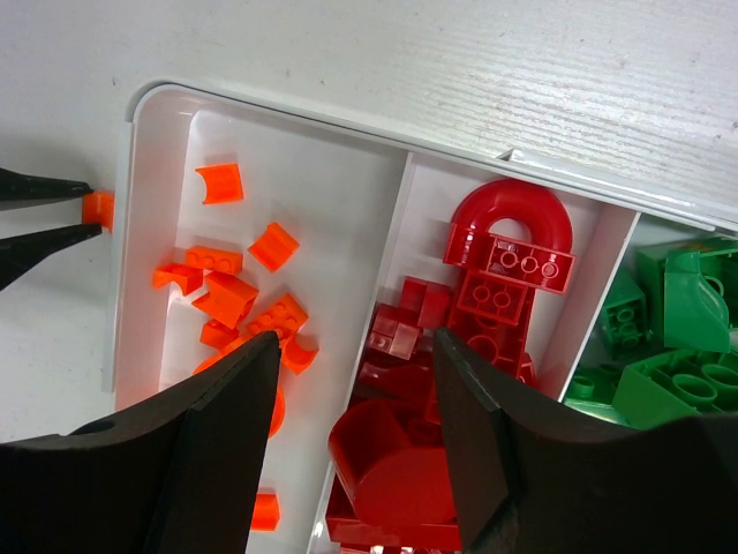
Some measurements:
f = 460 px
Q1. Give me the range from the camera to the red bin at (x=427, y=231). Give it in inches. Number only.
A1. 7.7

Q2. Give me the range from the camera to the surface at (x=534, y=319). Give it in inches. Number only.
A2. 7.7

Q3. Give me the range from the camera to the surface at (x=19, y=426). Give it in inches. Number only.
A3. 10.4

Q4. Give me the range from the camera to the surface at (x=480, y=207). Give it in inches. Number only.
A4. 7.2

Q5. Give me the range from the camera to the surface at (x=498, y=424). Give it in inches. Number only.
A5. 2.9

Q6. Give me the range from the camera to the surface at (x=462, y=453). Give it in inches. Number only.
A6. 4.0

